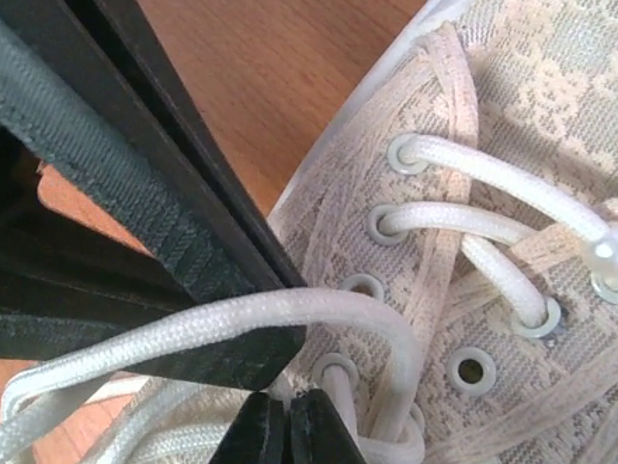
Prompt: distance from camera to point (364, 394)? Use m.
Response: 0.098 m

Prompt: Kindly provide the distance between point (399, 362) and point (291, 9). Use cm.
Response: 13.5 cm

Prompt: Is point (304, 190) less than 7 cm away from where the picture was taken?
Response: No

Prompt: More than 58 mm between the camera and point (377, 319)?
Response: Yes

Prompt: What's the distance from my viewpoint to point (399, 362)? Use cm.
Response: 9.5 cm

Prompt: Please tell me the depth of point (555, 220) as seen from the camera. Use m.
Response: 0.096 m

